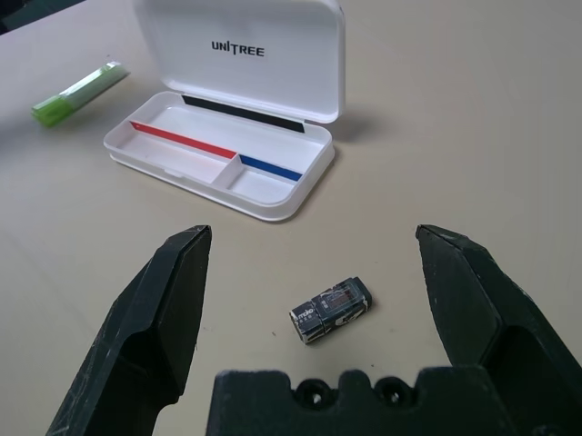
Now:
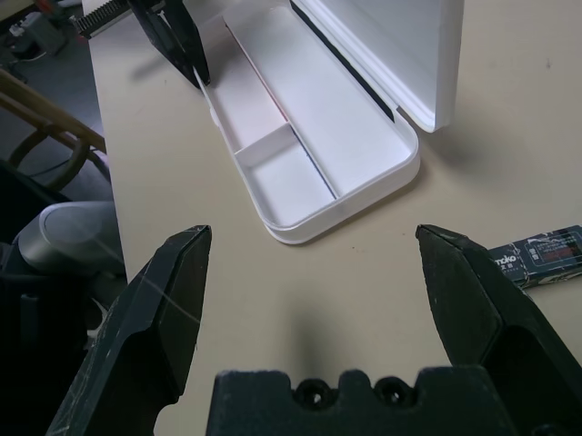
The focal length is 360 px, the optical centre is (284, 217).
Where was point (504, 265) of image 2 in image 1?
[307, 317]
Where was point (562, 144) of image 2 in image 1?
[344, 220]
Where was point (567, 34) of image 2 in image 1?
[341, 144]
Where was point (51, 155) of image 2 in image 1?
out of view
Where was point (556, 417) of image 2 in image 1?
on the gripper
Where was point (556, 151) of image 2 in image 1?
[341, 225]
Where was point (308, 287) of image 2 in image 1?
hidden
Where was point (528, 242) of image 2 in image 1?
[322, 295]
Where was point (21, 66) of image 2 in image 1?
out of view
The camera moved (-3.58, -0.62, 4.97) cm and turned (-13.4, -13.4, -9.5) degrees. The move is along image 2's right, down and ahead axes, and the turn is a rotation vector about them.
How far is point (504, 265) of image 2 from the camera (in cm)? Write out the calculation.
In image 1: (307, 317)
Lens distortion: small
With the camera's turn undone = (307, 317) rotated by (13.4, 13.4, 9.5) degrees = (382, 242)
Shift in x = 382 − 504 = -122 px
Pixels from centre = 382 − 284 = 98 px
Depth = (focal length × move right − pixels from centre × move ahead) / shift = (360 × (-3.58) − 98 × 4.97) / (-122) = (-1288.8 − 487.06) / (-122) = -1775.86 / (-122) = 14.6 cm
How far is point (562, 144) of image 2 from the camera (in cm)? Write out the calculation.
In image 1: (344, 220)
Lens distortion: small
With the camera's turn undone = (344, 220) rotated by (13.4, 13.4, 9.5) degrees = (444, 150)
Shift in x = 444 − 562 = -118 px
Pixels from centre = 444 − 284 = 160 px
Depth = (focal length × move right − pixels from centre × move ahead) / shift = (360 × (-3.58) − 160 × 4.97) / (-118) = (-1288.8 − 795.2) / (-118) = -2084 / (-118) = 17.7 cm
